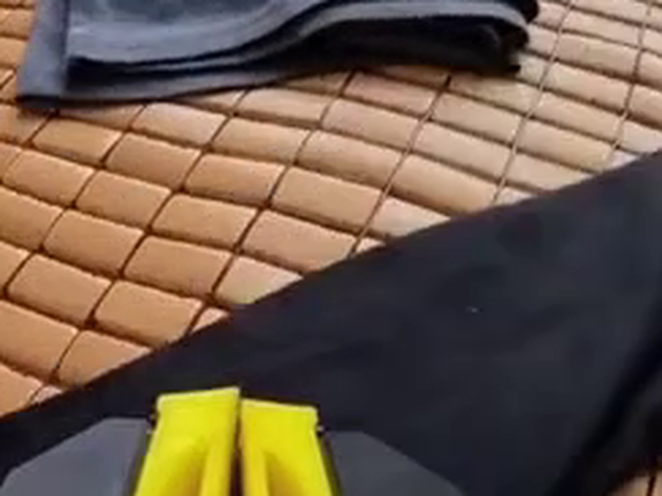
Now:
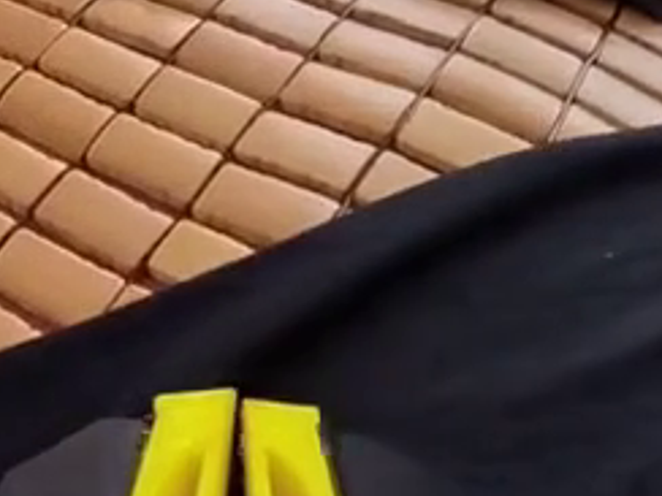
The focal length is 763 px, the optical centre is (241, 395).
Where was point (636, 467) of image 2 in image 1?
[469, 407]
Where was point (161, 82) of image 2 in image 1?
[95, 183]
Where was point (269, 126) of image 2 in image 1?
[178, 205]
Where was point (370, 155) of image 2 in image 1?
[252, 218]
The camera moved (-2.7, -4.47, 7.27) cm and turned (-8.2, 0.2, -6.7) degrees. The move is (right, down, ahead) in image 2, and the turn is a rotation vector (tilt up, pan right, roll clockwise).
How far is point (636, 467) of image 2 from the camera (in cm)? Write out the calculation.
Match in image 1: (469, 407)
Lens distortion: too large to triangulate
Depth by eye: about 19.6 cm
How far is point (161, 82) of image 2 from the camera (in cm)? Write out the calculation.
Match in image 1: (95, 183)
Lens distortion: too large to triangulate
Depth by eye: about 26.6 cm
